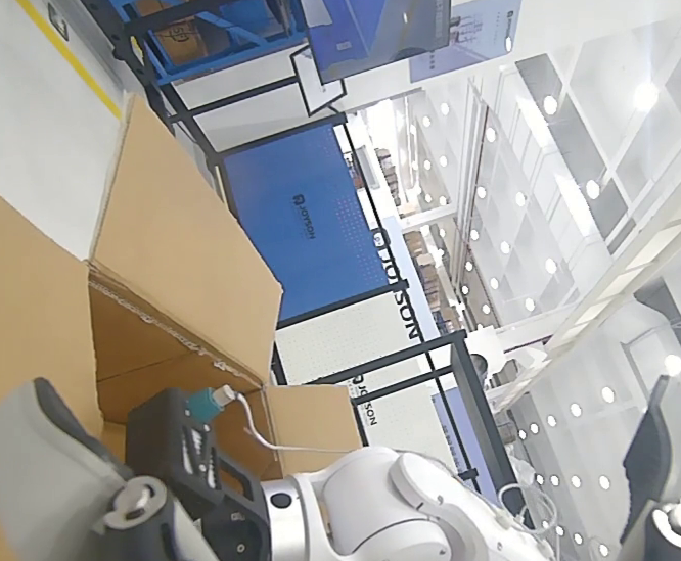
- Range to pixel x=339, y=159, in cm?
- Seen from the camera, pixel x=339, y=159 lies at a depth of 387.6 cm.
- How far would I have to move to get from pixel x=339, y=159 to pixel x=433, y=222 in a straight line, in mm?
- Going straight from pixel x=339, y=159 to pixel x=433, y=222 covers 2606 mm.
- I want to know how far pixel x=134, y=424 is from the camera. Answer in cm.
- In camera coordinates, pixel x=134, y=424 has a depth of 25.3 cm.
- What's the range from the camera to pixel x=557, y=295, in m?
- The distance from the camera to pixel x=557, y=295 is 6.192 m.
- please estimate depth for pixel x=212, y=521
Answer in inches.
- The depth of pixel x=212, y=521 is 11.3 in.
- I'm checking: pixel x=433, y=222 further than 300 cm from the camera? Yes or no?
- Yes
